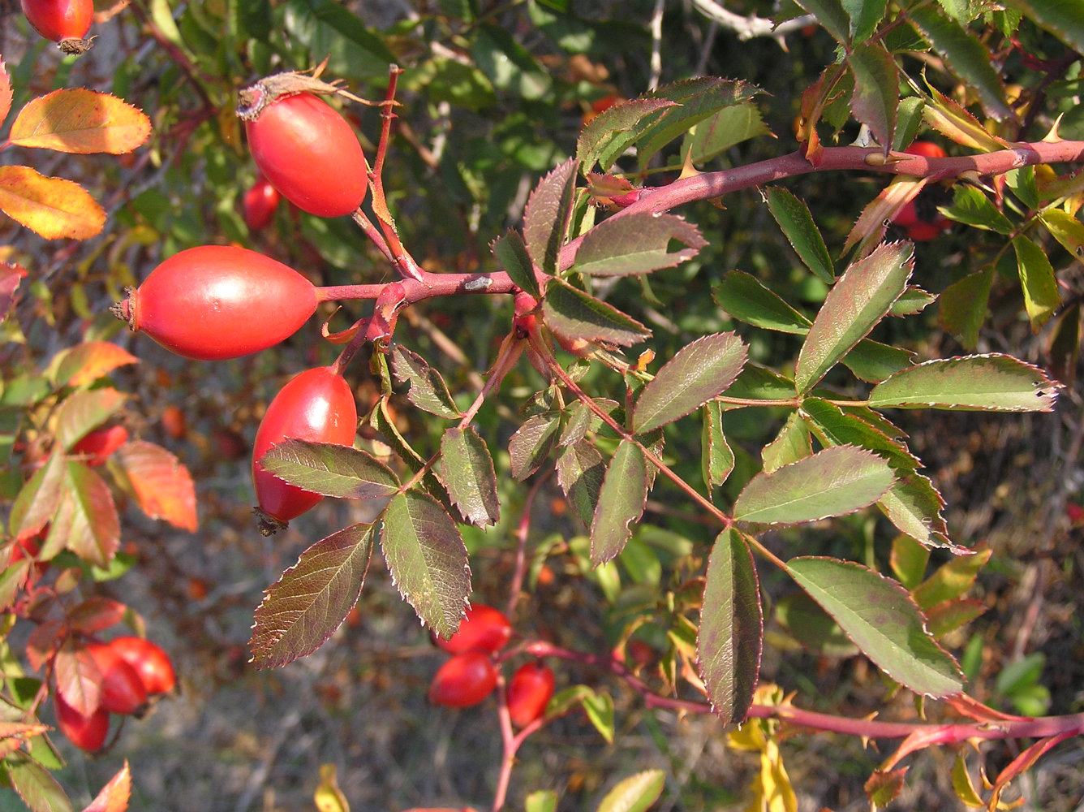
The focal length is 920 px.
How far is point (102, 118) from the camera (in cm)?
12.1
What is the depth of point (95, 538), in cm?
15.8
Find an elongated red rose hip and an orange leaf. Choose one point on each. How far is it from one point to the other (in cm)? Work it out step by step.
Elongated red rose hip: pixel (219, 304), depth ≈ 9.9 cm
Orange leaf: pixel (80, 123), depth ≈ 12.1 cm
Offset in the image plane ≈ 3.7 cm
Depth offset = 12.1 - 9.9 = 2.2 cm
Straight-line distance = √(offset in the image plane² + depth offset²) = √(3.7² + 2.2²) = 4.3 cm
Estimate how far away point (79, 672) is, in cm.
16.2
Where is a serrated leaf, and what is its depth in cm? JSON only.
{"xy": [968, 386], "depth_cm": 10.9}
